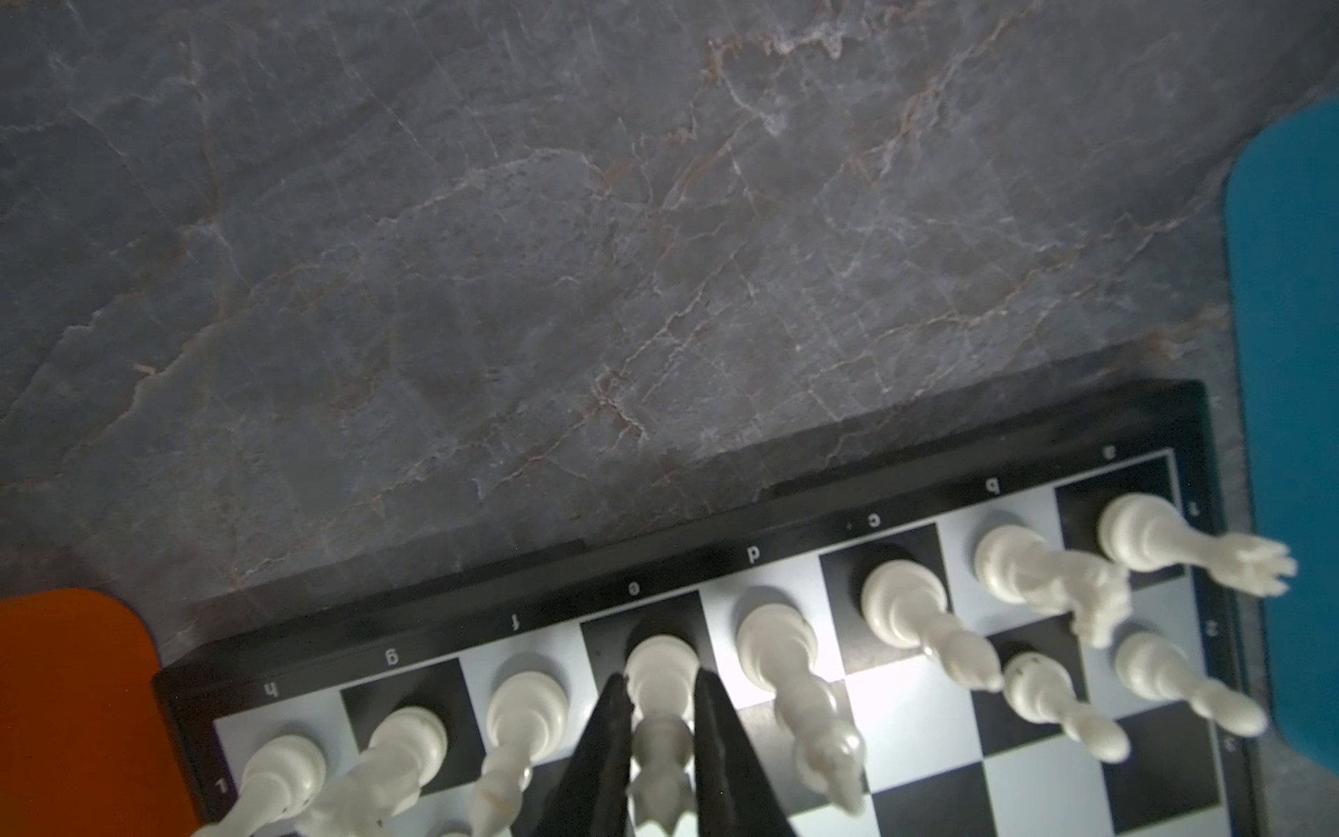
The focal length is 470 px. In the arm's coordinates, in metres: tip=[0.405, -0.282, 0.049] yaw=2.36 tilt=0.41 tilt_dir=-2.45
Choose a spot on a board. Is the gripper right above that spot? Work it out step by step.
Board: at (964, 768)
Where the gripper would land: (661, 697)
Gap right in the picture: about 0.083 m
Gap up in the picture: about -0.036 m
Picture right, in the arm's axes = (cos(yaw), sin(yaw)) = (cos(2.36), sin(2.36)) = (-0.710, 0.704)
Picture up, in the arm's axes = (-sin(yaw), cos(yaw)) = (-0.704, -0.710)
Move = gap right * picture right + gap up * picture up = 0.083 * (-0.710, 0.704) + (-0.036) * (-0.704, -0.710) = (-0.034, 0.084) m
New position = tip + move = (0.405, -0.282) + (-0.034, 0.084) = (0.371, -0.198) m
Length of the move = sqrt((-0.034)^2 + 0.084^2) = 0.091 m
Lined up (within 0.02 m)? 0.091 >= 0.02, so no
